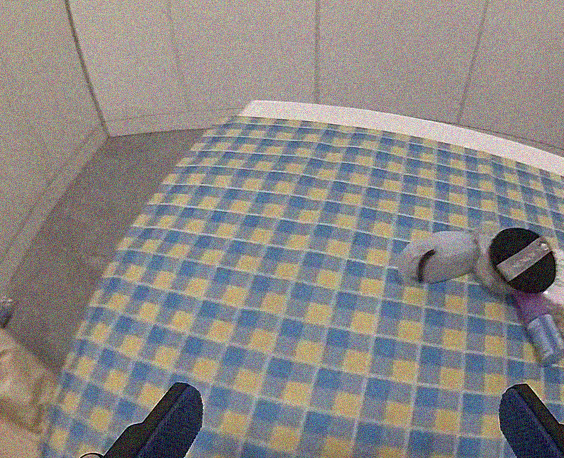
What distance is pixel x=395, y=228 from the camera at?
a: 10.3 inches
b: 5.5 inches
a: 10.3 inches
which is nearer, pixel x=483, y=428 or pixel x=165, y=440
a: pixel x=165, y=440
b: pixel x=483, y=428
a: pixel x=165, y=440
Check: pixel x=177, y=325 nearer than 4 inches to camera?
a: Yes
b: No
b: No
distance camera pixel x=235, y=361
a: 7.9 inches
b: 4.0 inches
a: 7.9 inches
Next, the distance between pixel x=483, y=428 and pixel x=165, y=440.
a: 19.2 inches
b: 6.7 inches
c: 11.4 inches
b: 6.7 inches
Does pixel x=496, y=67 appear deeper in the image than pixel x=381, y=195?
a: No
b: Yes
b: Yes
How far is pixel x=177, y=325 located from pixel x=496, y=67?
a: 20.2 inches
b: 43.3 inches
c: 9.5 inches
b: 43.3 inches
